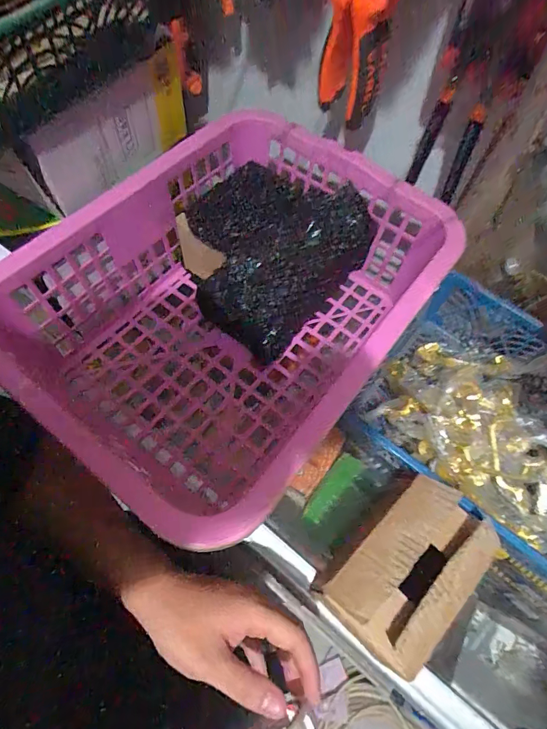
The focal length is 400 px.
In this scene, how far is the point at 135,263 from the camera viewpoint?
0.481m

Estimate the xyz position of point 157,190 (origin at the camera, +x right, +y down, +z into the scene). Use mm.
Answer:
(-129, -193, 447)

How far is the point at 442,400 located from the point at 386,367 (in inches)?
2.62

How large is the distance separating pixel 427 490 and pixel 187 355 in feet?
0.972

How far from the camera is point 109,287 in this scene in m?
0.461

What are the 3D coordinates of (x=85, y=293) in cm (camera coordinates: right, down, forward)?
(-20.4, -7.7, 43.6)

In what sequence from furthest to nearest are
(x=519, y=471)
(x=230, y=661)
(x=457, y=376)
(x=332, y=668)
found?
(x=332, y=668), (x=457, y=376), (x=519, y=471), (x=230, y=661)

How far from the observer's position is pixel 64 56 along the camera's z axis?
308 millimetres

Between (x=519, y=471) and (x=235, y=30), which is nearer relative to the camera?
(x=519, y=471)

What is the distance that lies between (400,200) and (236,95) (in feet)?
0.979

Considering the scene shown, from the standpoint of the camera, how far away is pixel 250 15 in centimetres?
40.6

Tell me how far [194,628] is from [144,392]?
10.24 inches

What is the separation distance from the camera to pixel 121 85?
0.331 m

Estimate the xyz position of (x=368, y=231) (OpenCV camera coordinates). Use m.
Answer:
(0.110, -0.156, 0.470)

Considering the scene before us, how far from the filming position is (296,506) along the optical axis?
0.584m

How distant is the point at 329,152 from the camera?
0.473 metres

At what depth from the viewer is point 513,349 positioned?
1.530 feet

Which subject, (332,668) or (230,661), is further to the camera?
(332,668)

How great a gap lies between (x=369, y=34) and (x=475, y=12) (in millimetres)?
79

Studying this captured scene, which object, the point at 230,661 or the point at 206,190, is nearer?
the point at 230,661

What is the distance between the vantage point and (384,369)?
0.444m

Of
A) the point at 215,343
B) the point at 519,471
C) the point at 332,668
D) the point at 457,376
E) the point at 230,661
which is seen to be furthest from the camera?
the point at 332,668

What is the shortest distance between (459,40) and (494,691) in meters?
0.709
